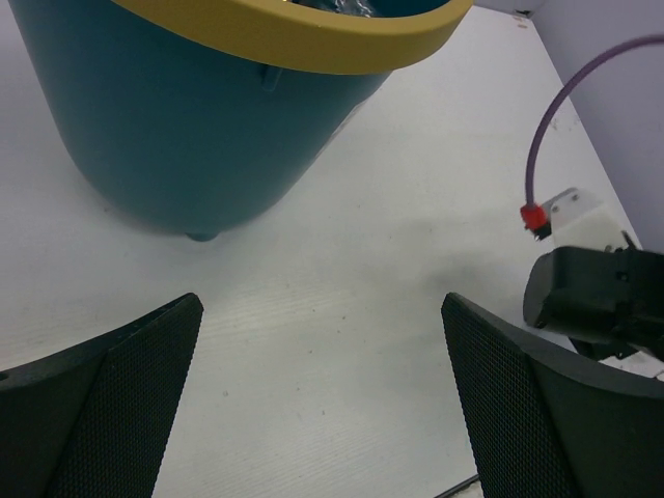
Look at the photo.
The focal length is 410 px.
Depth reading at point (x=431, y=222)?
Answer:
About 0.510 m.
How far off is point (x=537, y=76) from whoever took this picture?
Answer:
I'd estimate 0.759 m.
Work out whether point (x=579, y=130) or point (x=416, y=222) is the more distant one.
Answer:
Point (x=579, y=130) is further away.
